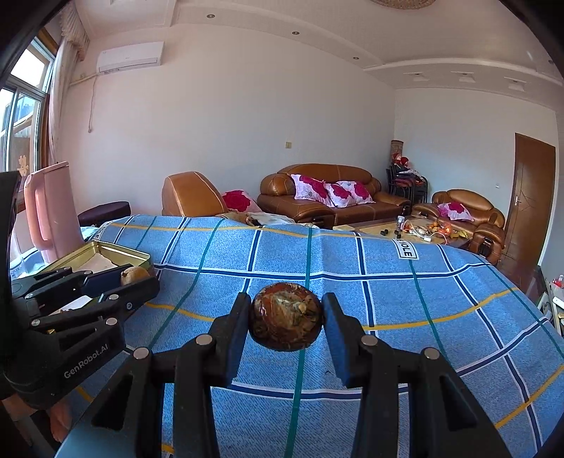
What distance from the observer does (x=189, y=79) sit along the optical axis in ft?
5.812

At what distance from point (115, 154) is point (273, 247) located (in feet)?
8.129

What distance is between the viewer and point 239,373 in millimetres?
167

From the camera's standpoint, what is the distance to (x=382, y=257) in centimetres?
29.2

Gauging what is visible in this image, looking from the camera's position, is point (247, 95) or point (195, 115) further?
point (247, 95)

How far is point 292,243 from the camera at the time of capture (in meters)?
0.318

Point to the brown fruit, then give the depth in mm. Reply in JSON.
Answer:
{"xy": [286, 321], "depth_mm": 101}

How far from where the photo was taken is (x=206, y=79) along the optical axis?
1.864 m

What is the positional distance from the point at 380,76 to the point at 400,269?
174.53 inches

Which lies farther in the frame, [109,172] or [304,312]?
[109,172]

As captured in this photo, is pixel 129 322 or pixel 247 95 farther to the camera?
pixel 247 95

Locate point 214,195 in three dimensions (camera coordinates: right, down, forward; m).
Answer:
(-0.426, -0.288, 1.248)

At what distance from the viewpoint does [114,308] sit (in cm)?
9.5

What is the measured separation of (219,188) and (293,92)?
1.682m

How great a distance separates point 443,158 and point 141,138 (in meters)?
4.564

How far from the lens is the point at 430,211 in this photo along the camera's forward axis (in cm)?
256.5

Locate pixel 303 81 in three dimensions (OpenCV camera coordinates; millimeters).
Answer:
(265, -2292, 2441)

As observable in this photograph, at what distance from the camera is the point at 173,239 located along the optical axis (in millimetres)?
344
